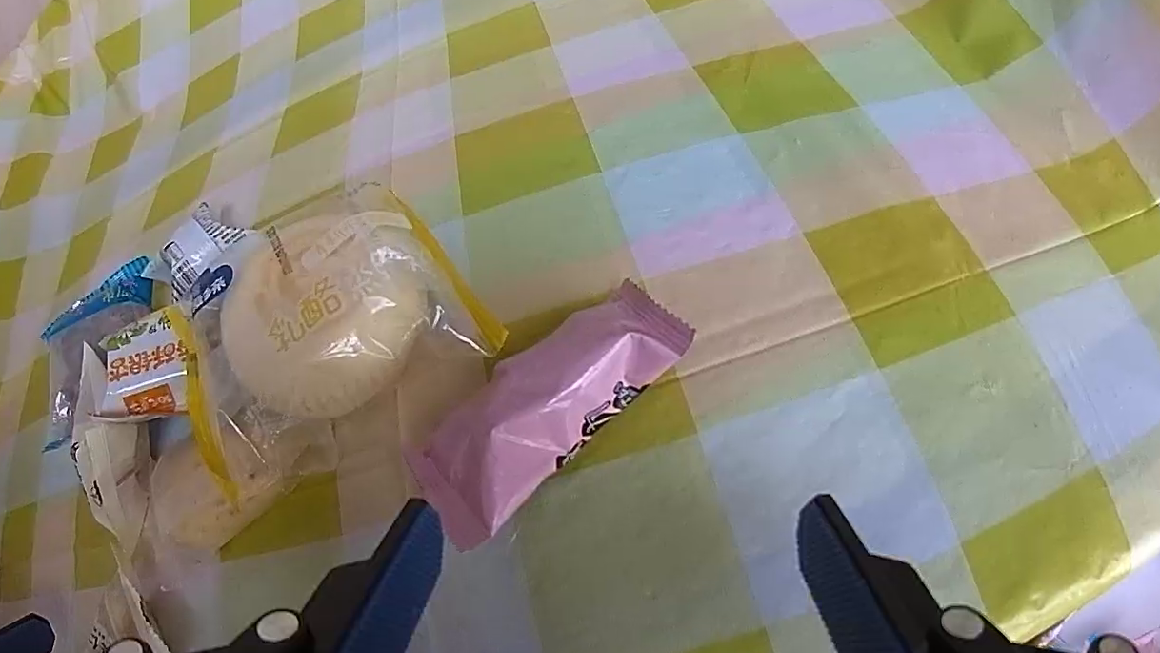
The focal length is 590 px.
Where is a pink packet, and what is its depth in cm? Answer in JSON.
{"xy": [547, 398], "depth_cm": 14.9}
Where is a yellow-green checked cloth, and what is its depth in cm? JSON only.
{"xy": [811, 37], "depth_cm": 24.2}
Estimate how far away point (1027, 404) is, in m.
0.147
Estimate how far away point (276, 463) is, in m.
0.158
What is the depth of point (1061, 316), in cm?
15.8
